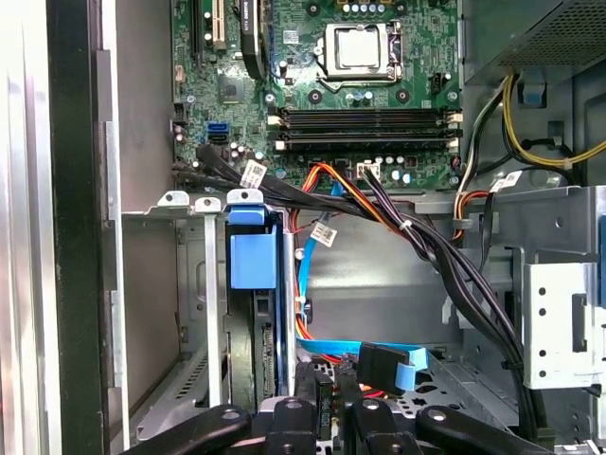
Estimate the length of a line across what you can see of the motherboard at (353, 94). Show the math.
Actual size ≈ 24.4 cm
Opposite edges: (173, 94), (458, 94)
Size in the image = 458 − 173 = 285 px
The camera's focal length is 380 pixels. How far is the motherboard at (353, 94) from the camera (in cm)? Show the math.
Depth = focal length × actual size ÷ size in the image = 380 × 24.4 ÷ 285 = 32.5 cm
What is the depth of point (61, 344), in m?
0.162
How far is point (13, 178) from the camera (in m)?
0.332
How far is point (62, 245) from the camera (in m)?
0.161
